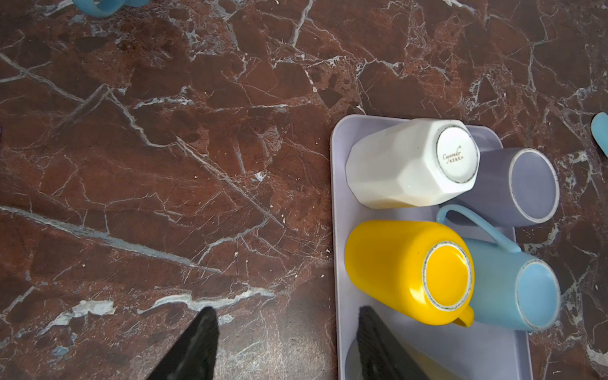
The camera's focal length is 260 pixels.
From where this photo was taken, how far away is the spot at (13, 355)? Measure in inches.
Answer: 8.0in
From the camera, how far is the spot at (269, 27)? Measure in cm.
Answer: 29.8cm
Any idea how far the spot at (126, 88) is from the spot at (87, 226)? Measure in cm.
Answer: 12.7cm
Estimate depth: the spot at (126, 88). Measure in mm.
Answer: 243mm
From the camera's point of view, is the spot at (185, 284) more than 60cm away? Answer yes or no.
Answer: No
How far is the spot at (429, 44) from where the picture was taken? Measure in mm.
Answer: 380mm
